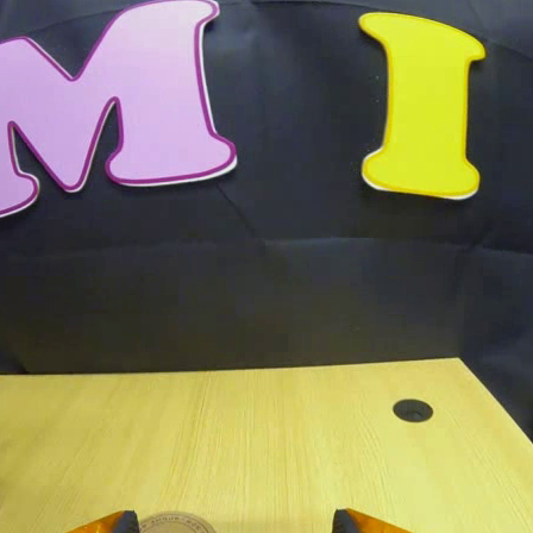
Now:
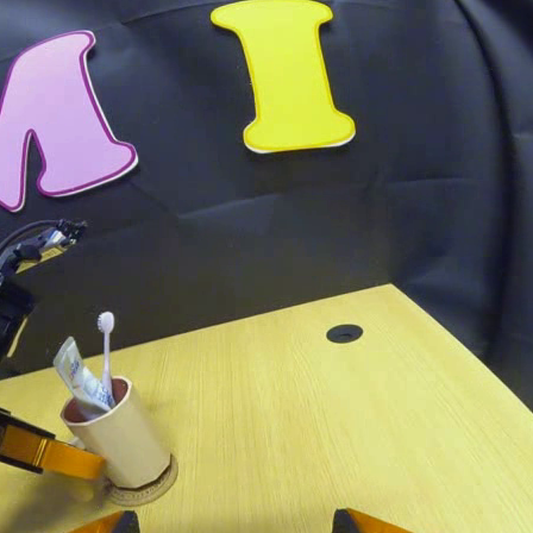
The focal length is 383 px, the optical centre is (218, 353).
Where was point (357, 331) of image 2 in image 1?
[425, 407]
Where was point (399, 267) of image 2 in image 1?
[470, 341]
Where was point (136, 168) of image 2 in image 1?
[230, 172]
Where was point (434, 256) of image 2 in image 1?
[510, 337]
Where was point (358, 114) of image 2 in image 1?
[485, 169]
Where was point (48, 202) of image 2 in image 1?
[114, 190]
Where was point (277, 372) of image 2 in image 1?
[338, 446]
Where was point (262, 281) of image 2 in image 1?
[333, 331]
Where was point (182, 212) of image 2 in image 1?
[269, 236]
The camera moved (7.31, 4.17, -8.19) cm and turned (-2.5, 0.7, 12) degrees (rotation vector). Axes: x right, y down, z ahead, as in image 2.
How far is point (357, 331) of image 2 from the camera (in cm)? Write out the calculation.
In image 1: (425, 407)
Lens distortion: too large to triangulate
Depth by eye ≈ 52.6 cm
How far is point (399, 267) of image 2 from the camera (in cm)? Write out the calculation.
In image 1: (470, 341)
Lens distortion: too large to triangulate
Depth by eye ≈ 59.7 cm
